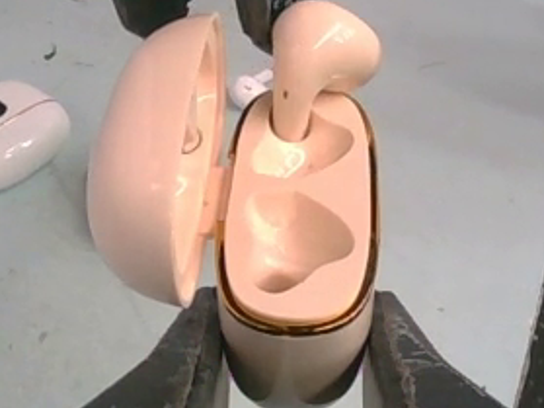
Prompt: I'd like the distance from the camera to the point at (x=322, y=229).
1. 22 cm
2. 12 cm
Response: 2

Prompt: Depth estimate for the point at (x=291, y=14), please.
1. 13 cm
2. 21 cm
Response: 1

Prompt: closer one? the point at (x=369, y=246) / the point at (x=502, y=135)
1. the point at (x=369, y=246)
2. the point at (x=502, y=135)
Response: 1

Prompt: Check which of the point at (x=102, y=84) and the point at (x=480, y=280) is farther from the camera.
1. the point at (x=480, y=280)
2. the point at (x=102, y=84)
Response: 2

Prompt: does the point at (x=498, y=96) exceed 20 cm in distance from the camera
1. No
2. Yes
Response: 2

